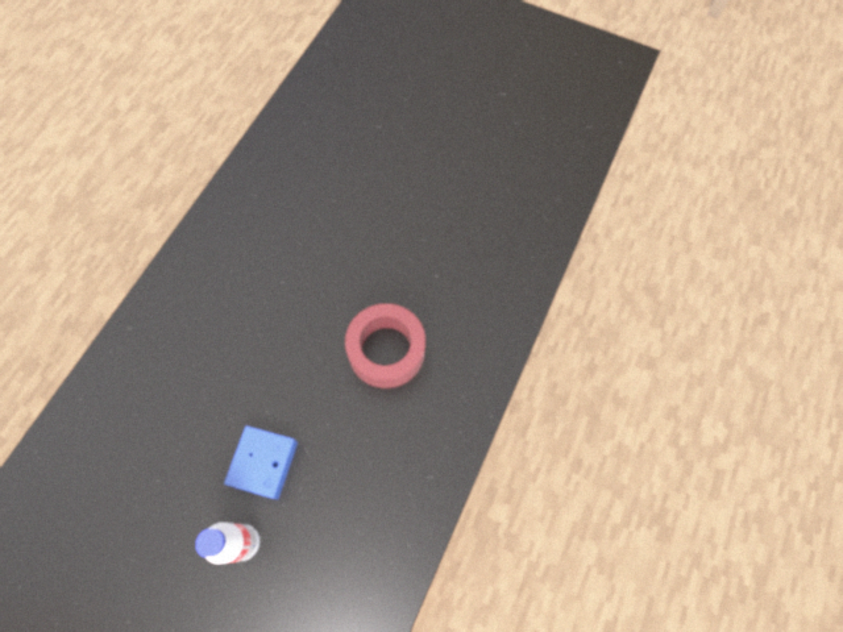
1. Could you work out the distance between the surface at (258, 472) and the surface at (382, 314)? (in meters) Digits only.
0.279
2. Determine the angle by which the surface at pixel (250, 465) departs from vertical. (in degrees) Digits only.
90
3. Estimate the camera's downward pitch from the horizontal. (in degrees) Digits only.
69
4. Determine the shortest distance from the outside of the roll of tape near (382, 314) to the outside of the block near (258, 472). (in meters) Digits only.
0.129
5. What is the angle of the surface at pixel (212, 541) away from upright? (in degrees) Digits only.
90
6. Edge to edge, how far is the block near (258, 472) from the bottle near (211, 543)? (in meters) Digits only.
0.042
